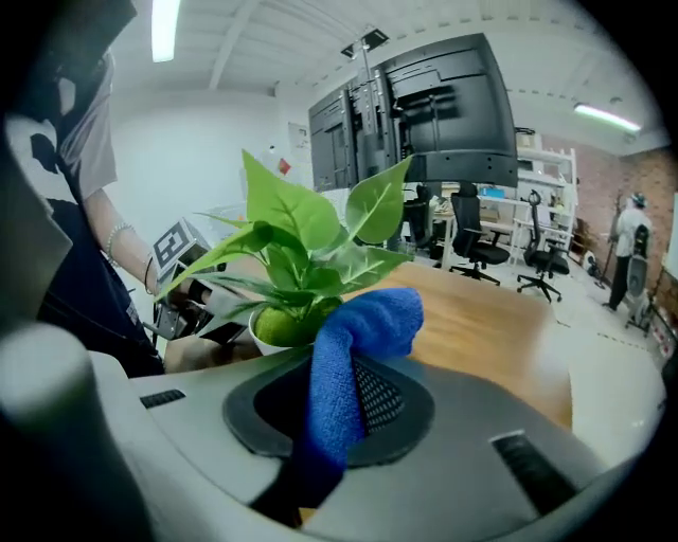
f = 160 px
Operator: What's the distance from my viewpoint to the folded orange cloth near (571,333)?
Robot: I don't see any folded orange cloth in this image.
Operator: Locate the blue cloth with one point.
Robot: (357,347)
